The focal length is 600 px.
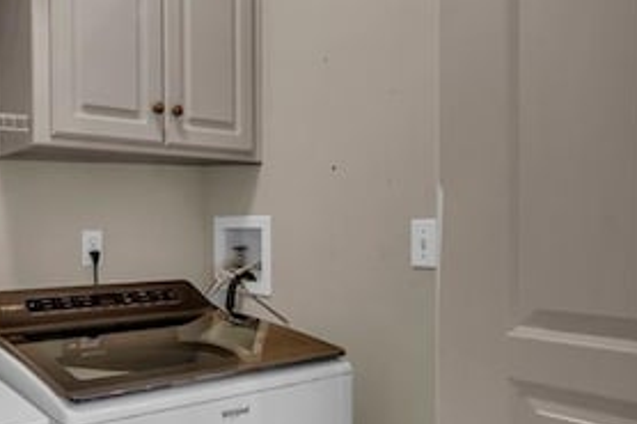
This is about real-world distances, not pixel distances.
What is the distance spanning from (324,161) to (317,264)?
305 mm

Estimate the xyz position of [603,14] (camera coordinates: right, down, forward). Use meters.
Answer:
(0.48, -0.35, 1.23)

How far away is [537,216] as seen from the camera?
131 centimetres

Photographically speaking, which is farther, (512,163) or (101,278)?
(101,278)

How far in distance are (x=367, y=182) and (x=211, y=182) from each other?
0.68m

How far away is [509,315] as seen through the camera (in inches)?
53.1

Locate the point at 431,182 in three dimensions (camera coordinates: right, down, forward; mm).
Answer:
(253, -70, 1567)

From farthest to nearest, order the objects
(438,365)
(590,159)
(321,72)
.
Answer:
(321,72), (438,365), (590,159)

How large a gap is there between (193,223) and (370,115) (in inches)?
31.3

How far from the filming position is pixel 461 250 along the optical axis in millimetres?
1427

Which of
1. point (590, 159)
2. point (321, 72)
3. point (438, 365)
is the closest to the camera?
point (590, 159)

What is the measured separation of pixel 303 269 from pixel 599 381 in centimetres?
86

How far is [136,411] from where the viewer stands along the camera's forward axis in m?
1.08

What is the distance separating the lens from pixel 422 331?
1.59 metres

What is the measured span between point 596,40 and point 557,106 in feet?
0.42

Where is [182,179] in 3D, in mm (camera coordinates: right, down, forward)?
(-502, -114, 2123)

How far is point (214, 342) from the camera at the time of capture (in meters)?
1.53

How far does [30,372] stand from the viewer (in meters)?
1.12

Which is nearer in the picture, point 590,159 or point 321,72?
point 590,159

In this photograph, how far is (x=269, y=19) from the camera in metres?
1.97

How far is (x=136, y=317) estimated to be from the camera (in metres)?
1.73

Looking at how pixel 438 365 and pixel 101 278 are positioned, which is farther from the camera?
pixel 101 278

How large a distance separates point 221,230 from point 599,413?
127 cm
